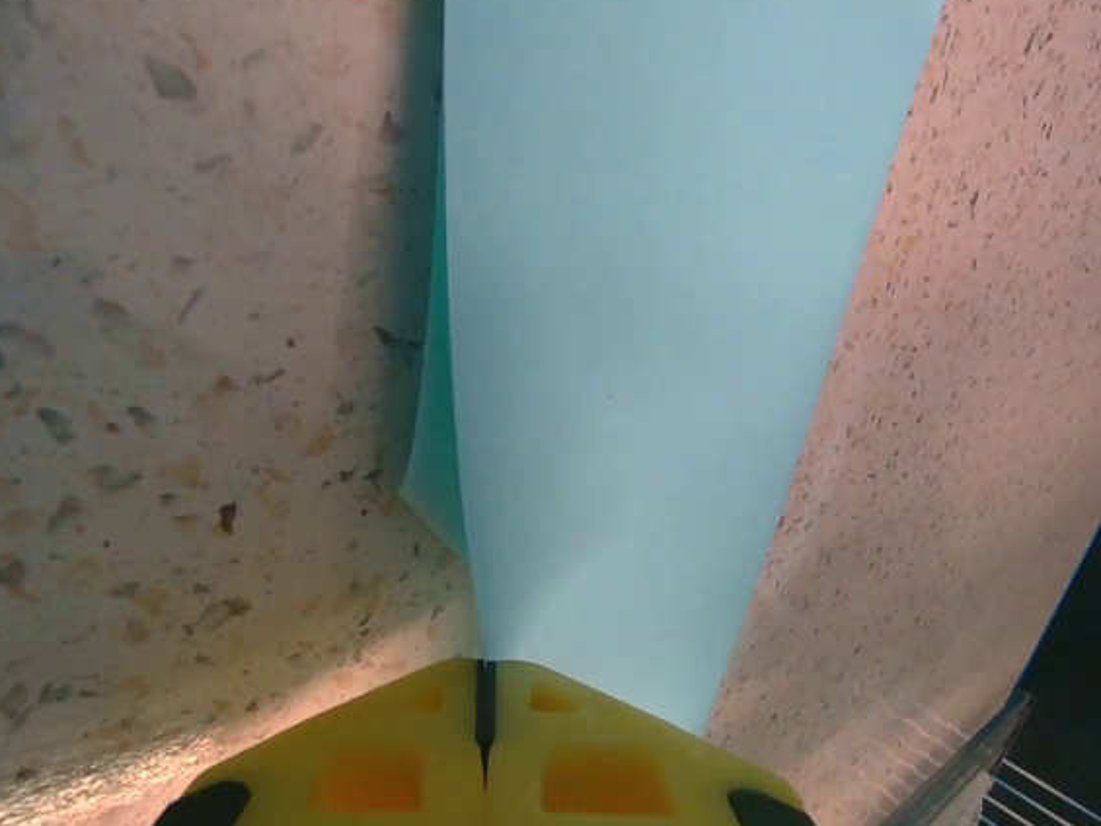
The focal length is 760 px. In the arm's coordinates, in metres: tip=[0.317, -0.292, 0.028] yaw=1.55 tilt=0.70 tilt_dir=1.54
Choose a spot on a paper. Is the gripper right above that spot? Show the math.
Paper: pixel (692, 306)
Spot straight below the gripper: (410, 627)
Offset right in the image ≈ 0.052 m
Offset up in the image ≈ 0.035 m
Image right, in the arm's axes = (cos(yaw), sin(yaw)) = (cos(1.55), sin(1.55)) = (0.021, 1.000)
Image up, in the arm's axes = (-sin(yaw), cos(yaw)) = (-1.000, 0.021)
Move = offset right × image right + offset up × image up = 0.052 × (0.021, 1.000) + 0.035 × (-1.000, 0.021) = (-0.034, 0.053) m
Target = tip + move = (0.317, -0.292) + (-0.034, 0.053) = (0.283, -0.239) m
Length of the move = √((-0.034)² + 0.053²) = 0.063 m
Lined up (within 0.02 m)? 0.063 ≥ 0.02, so no
